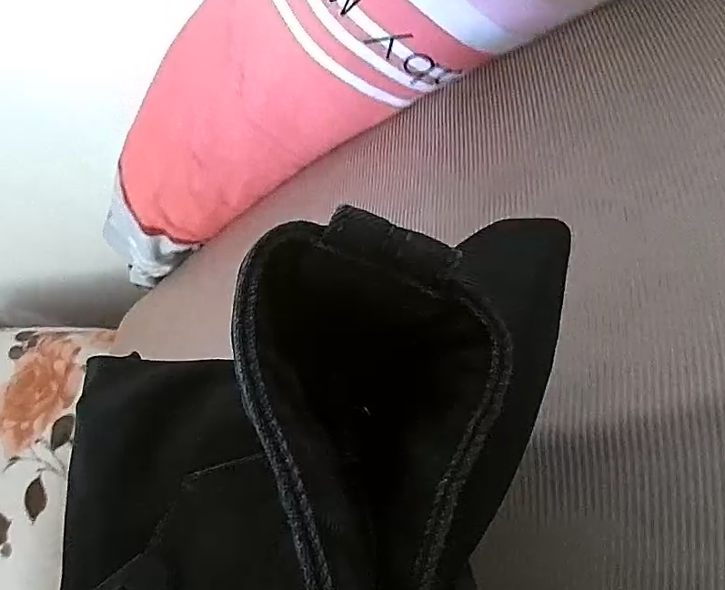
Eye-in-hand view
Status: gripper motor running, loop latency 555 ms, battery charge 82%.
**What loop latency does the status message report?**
The reported loop latency is 555 ms.

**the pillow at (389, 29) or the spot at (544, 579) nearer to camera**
spot at (544, 579)

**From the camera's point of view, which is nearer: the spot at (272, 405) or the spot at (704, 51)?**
spot at (272, 405)

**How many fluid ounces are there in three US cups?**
There are 24 US fluid ounces in three US cups.

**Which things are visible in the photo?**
The photo shows black fabric items, a coral-pink cushion-like object with white stripes, and a floral-patterned fabric item on a ribbed fabric surface.

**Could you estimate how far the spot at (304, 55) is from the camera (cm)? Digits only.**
33.6

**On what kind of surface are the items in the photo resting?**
A ribbed, greyish-beige fabric surface.

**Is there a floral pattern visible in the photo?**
Yes, there is.

